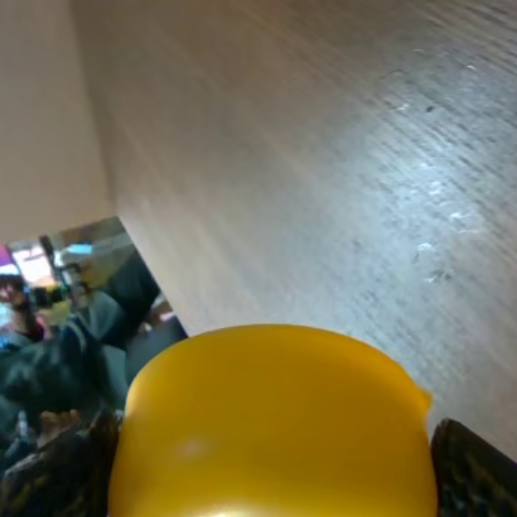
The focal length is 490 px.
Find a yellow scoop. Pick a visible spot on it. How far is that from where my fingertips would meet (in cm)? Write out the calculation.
Where the fingertips would meet: pixel (278, 442), depth ≈ 9.5 cm
Yellow scoop: pixel (274, 448), depth ≈ 7.6 cm
Ahead = object depth − fingertip depth = 7.6 − 9.5 = -1.9 cm
Right of the fingertips ≈ 0.0 cm
Down from the fingertips ≈ -0.6 cm
Total distance = √(ahead² + right² + down²) = √((-1.9)² + 0.0² + (-0.6)²) = 2.0 cm
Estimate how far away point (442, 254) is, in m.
0.150
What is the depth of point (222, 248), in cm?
34.1
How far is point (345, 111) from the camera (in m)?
0.169
